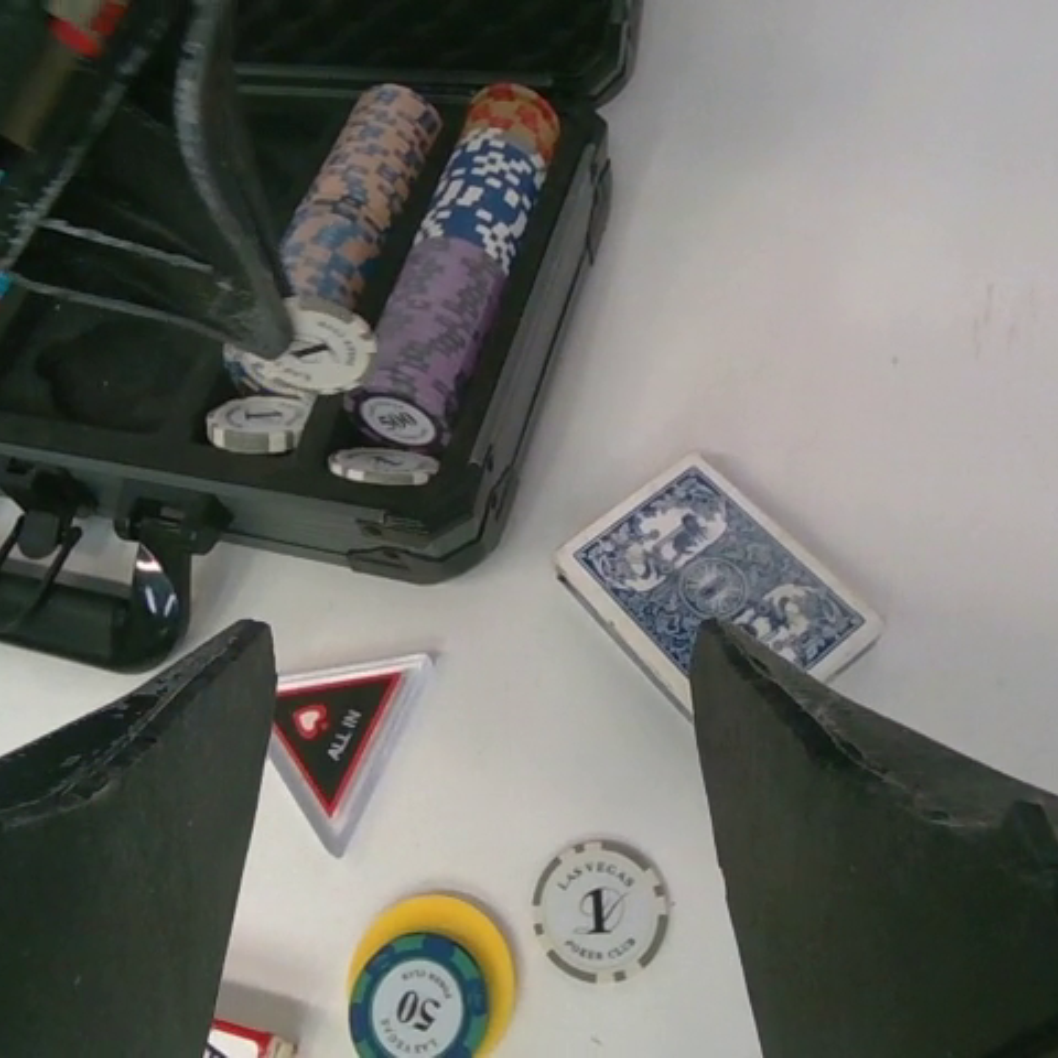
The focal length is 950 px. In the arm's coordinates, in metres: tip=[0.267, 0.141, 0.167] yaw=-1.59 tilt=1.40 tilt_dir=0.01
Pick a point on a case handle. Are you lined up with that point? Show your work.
Case handle: pixel (91, 627)
Where the gripper would land, going straight down: (577, 844)
Offset right in the image ≈ -0.170 m
Offset up in the image ≈ 0.077 m
Image right, in the arm's axes = (cos(yaw), sin(yaw)) = (cos(-1.59), sin(-1.59)) = (-0.019, -1.000)
Image up, in the arm's axes = (-sin(yaw), cos(yaw)) = (1.000, -0.019)
Move = offset right * image right + offset up * image up = -0.170 * (-0.019, -1.000) + 0.077 * (1.000, -0.019) = (0.080, 0.169) m
Goal = tip + move = (0.267, 0.141) + (0.080, 0.169) = (0.347, 0.310) m
Length of the move = sqrt(0.080^2 + 0.169^2) = 0.187 m
Lined up (within 0.02 m)? 0.187 >= 0.02, so no
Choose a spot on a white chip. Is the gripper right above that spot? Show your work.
White chip: pixel (364, 463)
Where the gripper would land, going straight down: (577, 844)
Offset right in the image ≈ -0.062 m
Offset up in the image ≈ 0.117 m
Image right, in the arm's axes = (cos(yaw), sin(yaw)) = (cos(-1.59), sin(-1.59)) = (-0.019, -1.000)
Image up, in the arm's axes = (-sin(yaw), cos(yaw)) = (1.000, -0.019)
Move = offset right * image right + offset up * image up = -0.062 * (-0.019, -1.000) + 0.117 * (1.000, -0.019) = (0.118, 0.060) m
Goal = tip + move = (0.267, 0.141) + (0.118, 0.060) = (0.385, 0.201) m
Length of the move = sqrt(0.118^2 + 0.060^2) = 0.132 m
Lined up (within 0.02 m)? 0.132 >= 0.02, so no
